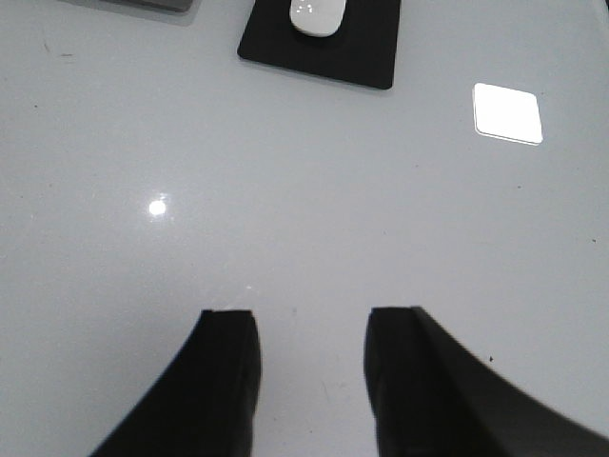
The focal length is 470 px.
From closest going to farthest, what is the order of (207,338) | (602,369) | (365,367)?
(207,338), (365,367), (602,369)

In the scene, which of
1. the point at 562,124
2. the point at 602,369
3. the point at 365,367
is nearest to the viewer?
the point at 365,367

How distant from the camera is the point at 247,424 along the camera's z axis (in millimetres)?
94

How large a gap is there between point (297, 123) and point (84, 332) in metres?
0.255

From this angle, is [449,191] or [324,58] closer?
[449,191]

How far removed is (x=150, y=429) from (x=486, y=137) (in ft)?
1.523

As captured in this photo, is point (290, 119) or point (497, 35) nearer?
point (290, 119)

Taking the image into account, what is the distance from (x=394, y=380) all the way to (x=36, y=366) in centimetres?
29.7

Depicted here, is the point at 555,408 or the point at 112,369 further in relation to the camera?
the point at 555,408

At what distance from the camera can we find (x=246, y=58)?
1.583ft

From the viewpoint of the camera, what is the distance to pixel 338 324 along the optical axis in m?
0.350

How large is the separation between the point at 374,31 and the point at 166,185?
0.301 m

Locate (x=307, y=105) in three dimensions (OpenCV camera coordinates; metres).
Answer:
(0.006, -0.111, 0.463)

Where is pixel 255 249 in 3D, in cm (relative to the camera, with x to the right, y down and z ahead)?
(-3.7, 2.6, 37.3)

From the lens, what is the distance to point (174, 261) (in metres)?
0.359

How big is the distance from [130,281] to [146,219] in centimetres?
5.3

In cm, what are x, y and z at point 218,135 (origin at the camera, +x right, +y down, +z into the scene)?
(-7.6, -7.5, 42.8)

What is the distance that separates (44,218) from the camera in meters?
0.363

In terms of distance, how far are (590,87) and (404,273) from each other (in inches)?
13.68

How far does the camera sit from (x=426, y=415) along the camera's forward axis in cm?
8.2

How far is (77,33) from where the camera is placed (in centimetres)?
47.1

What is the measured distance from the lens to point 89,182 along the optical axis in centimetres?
38.5

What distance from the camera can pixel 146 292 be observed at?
1.127 feet
